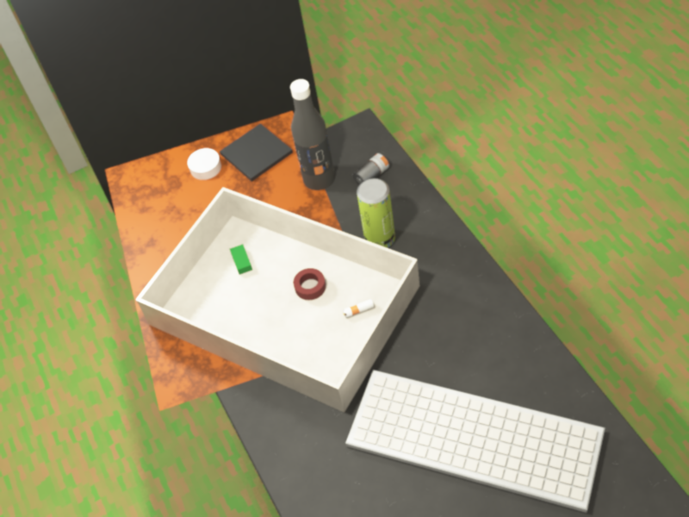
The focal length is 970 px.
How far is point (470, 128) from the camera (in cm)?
271.4
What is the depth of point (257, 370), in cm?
153.7
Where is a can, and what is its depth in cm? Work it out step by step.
Position in the image: (376, 212)
Edges: (361, 216), (391, 211)
Size in pixels = √((391 - 361)² + (216 - 211)²) = 30 px
Actual size ≈ 5.0 cm
Distance from the camera = focal length · actual size / size in pixels = 970 · 5.0 / 30 = 161.7 cm
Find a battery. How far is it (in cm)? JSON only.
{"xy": [358, 308], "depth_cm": 157.8}
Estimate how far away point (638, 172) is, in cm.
255.0
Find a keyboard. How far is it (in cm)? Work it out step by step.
Position in the image: (478, 439)
Edges: (360, 405), (595, 470)
Size in pixels = √((595 - 360)² + (470 - 405)²) = 244 px
Actual size ≈ 35.6 cm
Distance from the camera = focal length · actual size / size in pixels = 970 · 35.6 / 244 = 141.5 cm
